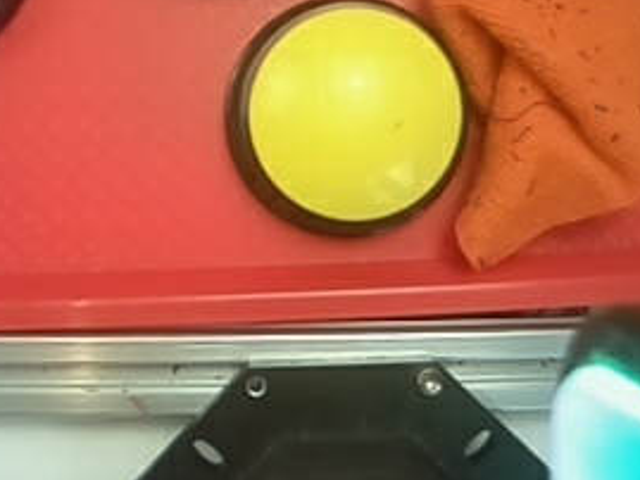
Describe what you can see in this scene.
A round yellow dome with a dark rim sits on a red surface, next to a crumpled orange cloth with dark specks on it. Below the red surface's raised edge is a silver metal rail, with a black bracket-like part in front of it. Something rounded with a bright cyan glow is partly visible in the bottom right corner.
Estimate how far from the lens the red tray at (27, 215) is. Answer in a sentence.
In this image, the depth of the red tray at (27, 215) is roughly 0.285 metres.
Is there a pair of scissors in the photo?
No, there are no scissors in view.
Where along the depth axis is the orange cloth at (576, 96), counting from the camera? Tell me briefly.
The orange cloth at (576, 96) sits 0.254 metres from the camera.
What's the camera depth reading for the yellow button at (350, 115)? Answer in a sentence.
In camera coordinates, the yellow button at (350, 115) has a depth of 0.258 metres.
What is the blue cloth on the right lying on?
The cloth is orange, not blue, and it is lying on a red surface.
